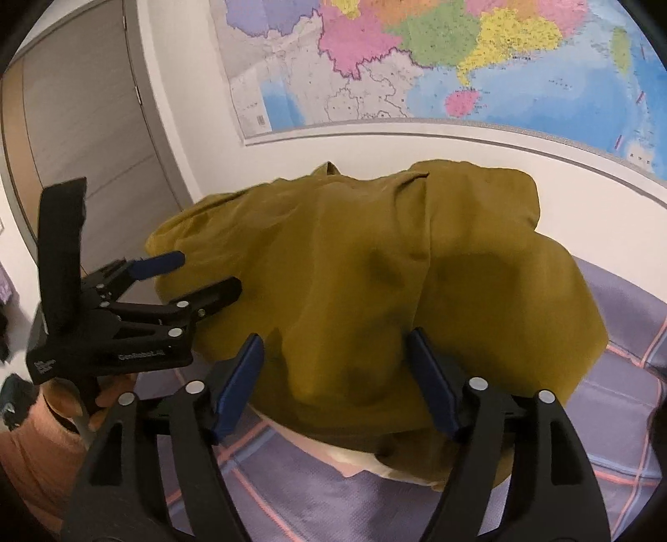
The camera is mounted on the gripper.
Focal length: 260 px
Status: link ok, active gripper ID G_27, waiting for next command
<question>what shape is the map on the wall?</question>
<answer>It looks like a rectangle, with its lower edge bowed by the lens.</answer>
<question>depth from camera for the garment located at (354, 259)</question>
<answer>11.9 centimetres</answer>
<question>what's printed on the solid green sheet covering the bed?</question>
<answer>It's not green, it's purple plaid</answer>
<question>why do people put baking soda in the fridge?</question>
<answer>It helps absorb and neutralize food odors.</answer>
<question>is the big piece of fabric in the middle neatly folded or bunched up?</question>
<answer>Bunched up</answer>
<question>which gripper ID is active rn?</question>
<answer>G_27</answer>
